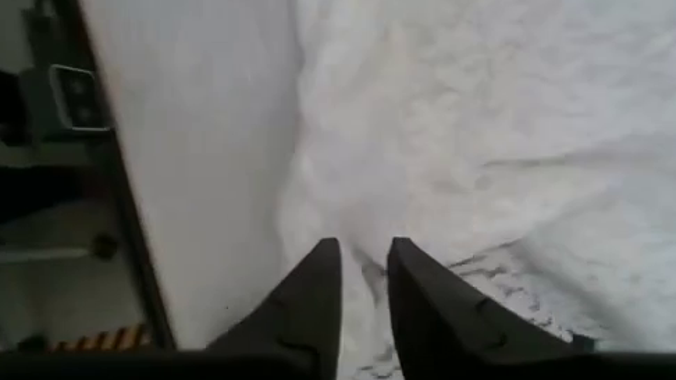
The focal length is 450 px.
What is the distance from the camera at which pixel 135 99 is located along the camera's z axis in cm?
31.9

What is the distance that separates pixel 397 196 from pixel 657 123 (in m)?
0.174

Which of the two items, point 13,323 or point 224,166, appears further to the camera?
point 13,323

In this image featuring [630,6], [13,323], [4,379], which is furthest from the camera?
[13,323]

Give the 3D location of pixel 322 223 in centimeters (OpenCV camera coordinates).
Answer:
(-1.2, 2.4, 32.2)

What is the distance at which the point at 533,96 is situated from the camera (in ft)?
0.992

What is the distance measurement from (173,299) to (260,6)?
8.77 inches

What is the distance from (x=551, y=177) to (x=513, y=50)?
0.287 ft

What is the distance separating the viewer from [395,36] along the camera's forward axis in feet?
0.992

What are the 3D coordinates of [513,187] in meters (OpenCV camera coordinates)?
(0.118, -0.002, 0.310)

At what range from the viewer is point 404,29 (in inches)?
11.87

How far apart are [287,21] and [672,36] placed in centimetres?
24.8

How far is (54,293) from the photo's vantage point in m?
1.079

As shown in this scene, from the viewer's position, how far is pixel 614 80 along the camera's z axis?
0.298 m

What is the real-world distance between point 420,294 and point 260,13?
26.5cm

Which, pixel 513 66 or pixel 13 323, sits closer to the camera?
pixel 513 66

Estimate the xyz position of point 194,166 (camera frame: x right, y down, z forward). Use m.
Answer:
(-0.104, -0.017, 0.323)

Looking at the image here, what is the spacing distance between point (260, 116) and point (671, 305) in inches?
12.04

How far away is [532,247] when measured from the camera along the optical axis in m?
0.313

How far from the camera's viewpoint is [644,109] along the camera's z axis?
0.981ft

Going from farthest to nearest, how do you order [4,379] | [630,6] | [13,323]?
1. [13,323]
2. [630,6]
3. [4,379]

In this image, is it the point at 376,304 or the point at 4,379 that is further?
the point at 376,304

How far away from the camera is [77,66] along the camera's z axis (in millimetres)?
296
